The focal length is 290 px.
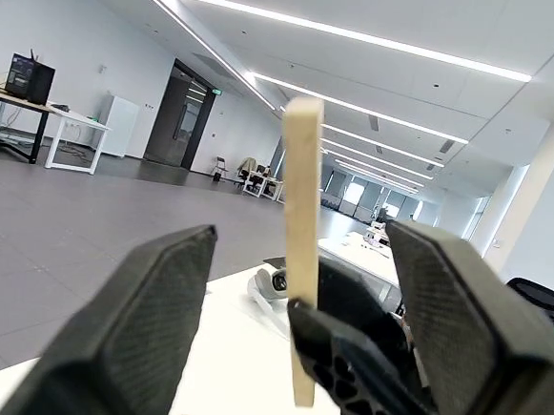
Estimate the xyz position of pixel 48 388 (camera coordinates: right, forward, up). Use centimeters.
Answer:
(-3.5, 4.4, -2.8)

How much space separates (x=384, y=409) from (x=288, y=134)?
0.106m

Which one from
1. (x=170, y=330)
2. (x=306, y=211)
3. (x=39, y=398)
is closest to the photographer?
(x=39, y=398)

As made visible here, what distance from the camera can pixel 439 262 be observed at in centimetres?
6.4

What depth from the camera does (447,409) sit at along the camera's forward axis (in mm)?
61

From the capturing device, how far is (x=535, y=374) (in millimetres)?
44

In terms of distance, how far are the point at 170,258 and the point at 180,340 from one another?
2.2 centimetres

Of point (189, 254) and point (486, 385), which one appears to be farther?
point (189, 254)

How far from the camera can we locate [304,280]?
0.115 meters

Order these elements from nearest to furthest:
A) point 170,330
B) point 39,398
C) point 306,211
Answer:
point 39,398
point 170,330
point 306,211

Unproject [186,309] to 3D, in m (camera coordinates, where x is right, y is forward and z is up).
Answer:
(-0.024, 0.077, -0.027)

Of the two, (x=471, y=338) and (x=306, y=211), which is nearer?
(x=471, y=338)

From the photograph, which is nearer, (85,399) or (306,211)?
(85,399)

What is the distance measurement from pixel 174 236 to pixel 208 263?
18 mm

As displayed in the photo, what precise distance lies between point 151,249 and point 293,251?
0.058 m

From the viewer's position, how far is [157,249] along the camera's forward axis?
0.231 feet

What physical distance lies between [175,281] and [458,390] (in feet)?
0.222

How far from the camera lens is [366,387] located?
0.344 feet

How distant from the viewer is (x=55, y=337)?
1.97 inches

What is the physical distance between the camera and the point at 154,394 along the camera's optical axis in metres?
0.062

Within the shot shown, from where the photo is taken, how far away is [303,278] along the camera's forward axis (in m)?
0.115

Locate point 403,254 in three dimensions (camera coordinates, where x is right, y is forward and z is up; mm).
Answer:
(37, 82, -14)
